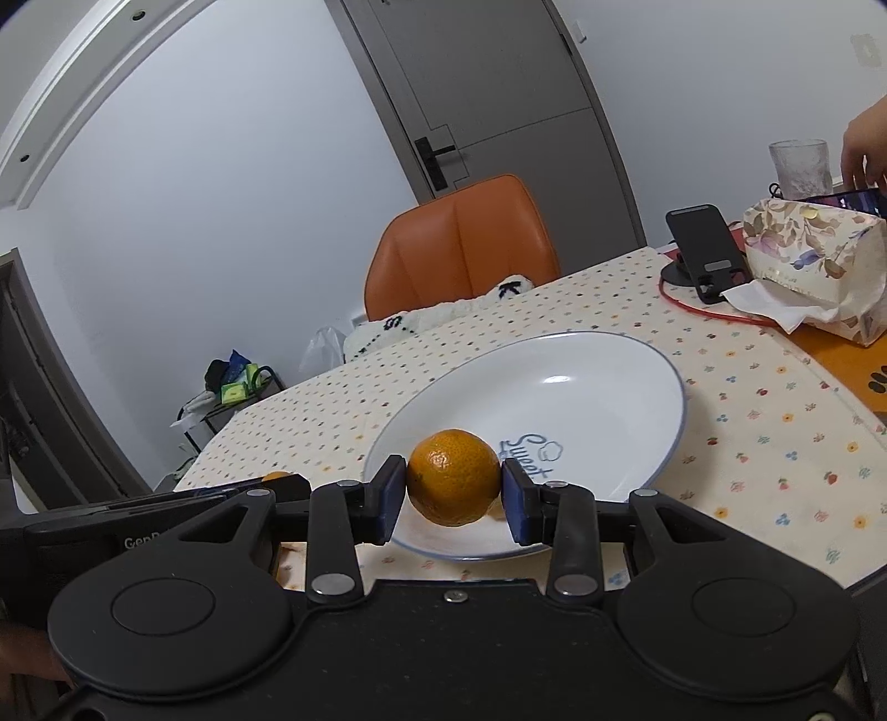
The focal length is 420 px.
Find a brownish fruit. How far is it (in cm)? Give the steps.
Position in the image: (454, 481)
Edges: (453, 429), (453, 526)
Size in the image = 526 - 429 = 97 px
Real size ≈ 3.2 cm
Depth = focal length * real size / size in the image = 420 * 3.2 / 97 = 13.9 cm
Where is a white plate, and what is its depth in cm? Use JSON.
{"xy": [589, 409], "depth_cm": 27.3}
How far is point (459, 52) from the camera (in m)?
1.346
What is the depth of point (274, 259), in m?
1.740
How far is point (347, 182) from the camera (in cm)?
160.2
